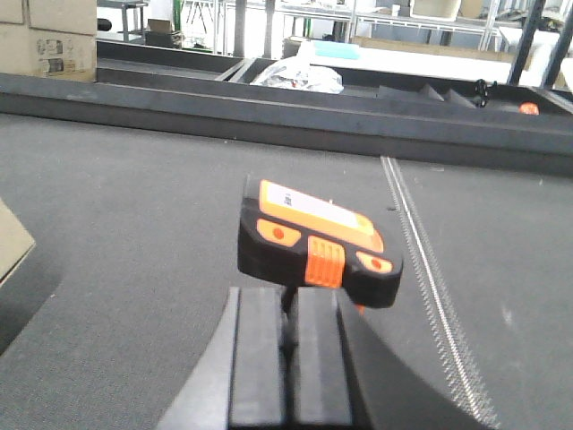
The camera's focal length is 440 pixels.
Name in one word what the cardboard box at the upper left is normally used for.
Storage
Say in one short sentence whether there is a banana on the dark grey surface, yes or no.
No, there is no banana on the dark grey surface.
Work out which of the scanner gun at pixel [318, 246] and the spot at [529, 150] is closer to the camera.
scanner gun at pixel [318, 246]
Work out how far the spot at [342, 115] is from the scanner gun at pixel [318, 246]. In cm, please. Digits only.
61.2
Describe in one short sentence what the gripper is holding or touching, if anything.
The gripper appears to be holding or touching a black and orange handheld device.
